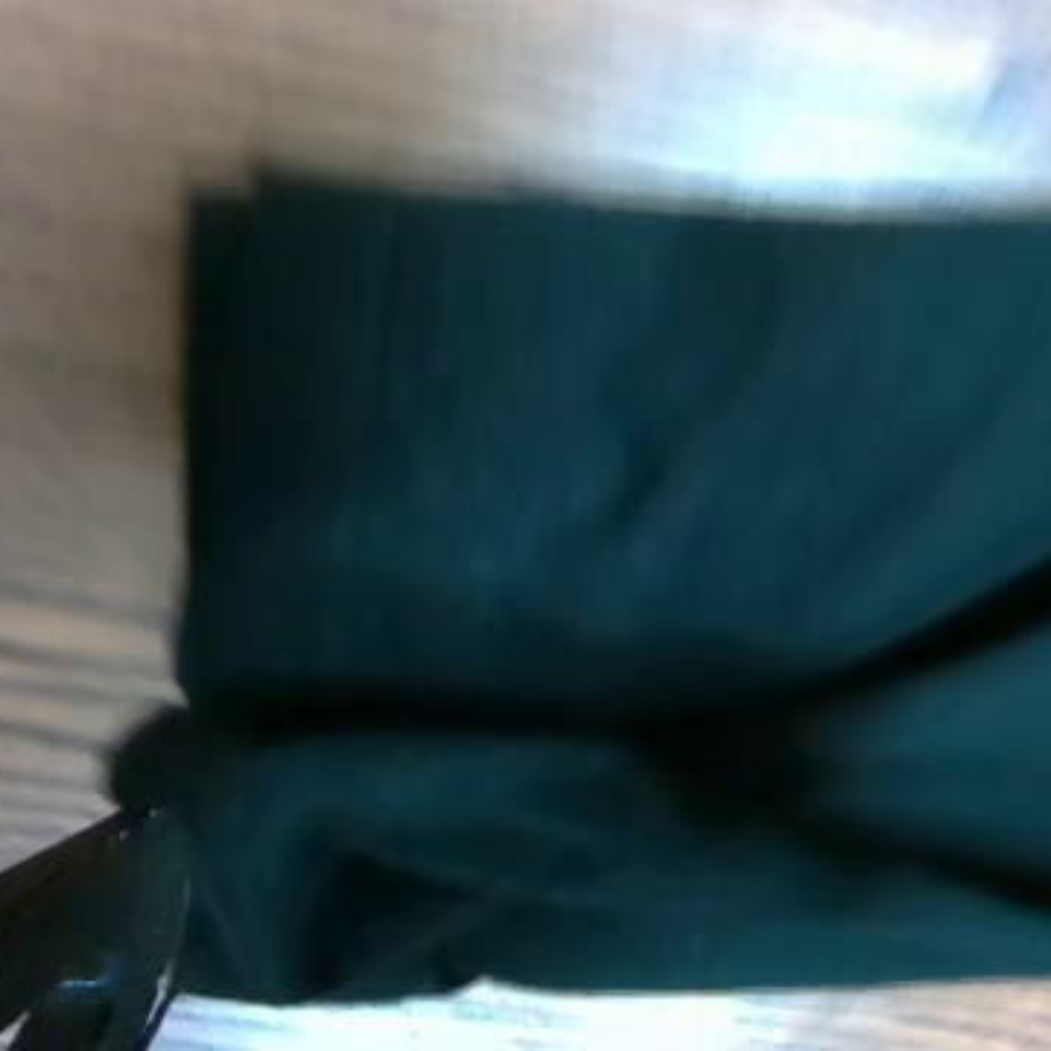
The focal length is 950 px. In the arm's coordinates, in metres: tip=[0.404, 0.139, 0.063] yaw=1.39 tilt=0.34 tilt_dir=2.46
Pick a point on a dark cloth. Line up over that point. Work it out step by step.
Dark cloth: pixel (798, 564)
Where the gripper would land: (564, 658)
Gap right in the picture ≈ 0.042 m
Gap up in the picture ≈ 0.016 m
Picture right, in the arm's axes = (cos(yaw), sin(yaw)) = (cos(1.39), sin(1.39)) = (0.180, 0.984)
Picture up, in the arm's axes = (-sin(yaw), cos(yaw)) = (-0.984, 0.180)
Move = gap right * picture right + gap up * picture up = 0.042 * (0.180, 0.984) + 0.016 * (-0.984, 0.180) = (-0.008, 0.044) m
New position = tip + move = (0.404, 0.139) + (-0.008, 0.044) = (0.396, 0.183) m
Distance to move = sqrt((-0.008)^2 + 0.044^2) = 0.045 m
Already lined up (within 0.02 m)? 0.045 >= 0.02, so no
